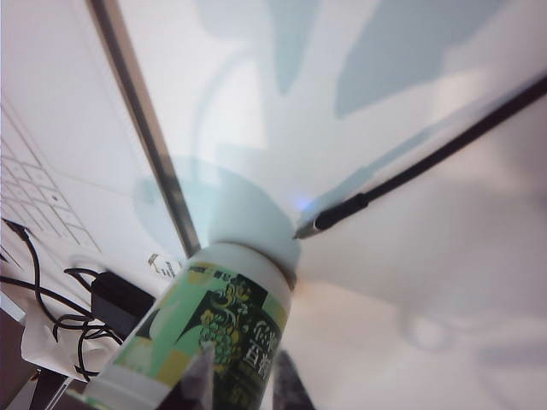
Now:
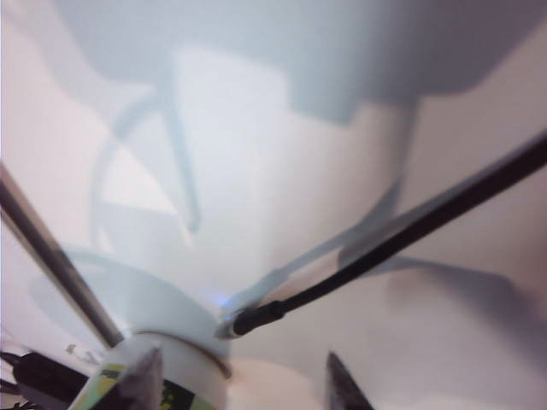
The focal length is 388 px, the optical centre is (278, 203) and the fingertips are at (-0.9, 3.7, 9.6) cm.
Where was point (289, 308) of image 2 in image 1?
[375, 196]
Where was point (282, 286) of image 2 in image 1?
[364, 186]
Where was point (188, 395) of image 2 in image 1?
[262, 292]
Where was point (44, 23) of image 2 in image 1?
out of view
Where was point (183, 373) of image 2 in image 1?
[258, 274]
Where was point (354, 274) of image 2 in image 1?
[447, 153]
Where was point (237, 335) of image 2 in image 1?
[319, 230]
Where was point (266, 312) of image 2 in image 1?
[350, 203]
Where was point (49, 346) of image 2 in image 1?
[131, 258]
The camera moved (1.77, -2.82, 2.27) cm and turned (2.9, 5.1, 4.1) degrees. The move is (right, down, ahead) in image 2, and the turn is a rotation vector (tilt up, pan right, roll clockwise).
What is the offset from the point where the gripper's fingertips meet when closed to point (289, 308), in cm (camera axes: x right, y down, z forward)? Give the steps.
In image 1: (375, 196)
Lens distortion: small
Corrected for the turn = (375, 196) rotated by (-2.9, -5.1, -4.1) degrees = (339, 210)
Disparity in y = 210 − 308 = -98 px
Pixels from centre = 210 − 203 = 7 px
Depth = (focal length × move down − pixels from centre × move ahead) / disparity = (388 × (-2.82) − 7 × 2.27) / (-98) = (-1094.16 − 15.89) / (-98) = -1110.05 / (-98) = 11.3 cm
Right of the camera = (x − centre x) × depth / focal length = (289 − 278) × 11.3 / 388 = 0.3 cm
Down from the camera = (y − centre y) × depth / focal length = (308 − 203) × 11.3 / 388 = 3.1 cm
From the fingertips = (right, down, depth) − fingertips = (0.3, 3.1, 11.3) − (-0.9, 3.7, 9.6) = (1.2, -0.6, 1.7) cm
Between the fingers? no
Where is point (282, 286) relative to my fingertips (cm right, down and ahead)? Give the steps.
In image 1: (364, 186)
Lens distortion: small
Corrected for the turn = (364, 186) rotated by (-2.9, -5.1, -4.1) degrees = (328, 201)
Disparity in y = 201 − 286 = -85 px
Pixels from centre = 201 − 203 = -2 px
Depth = (focal length × move down − pixels from centre × move ahead) / disparity = (388 × (-2.82) − (-2) × 2.27) / (-85) = (-1094.16 − (-4.54)) / (-85) = -1089.62 / (-85) = 12.8 cm
Right of the camera = (x − centre x) × depth / focal length = (282 − 278) × 12.8 / 388 = 0.1 cm
Down from the camera = (y − centre y) × depth / focal length = (286 − 203) × 12.8 / 388 = 2.7 cm
From the fingertips = (right, down, depth) − fingertips = (0.1, 2.7, 12.8) − (-0.9, 3.7, 9.6) = (1.0, -1.0, 3.2) cm
Between the fingers? no
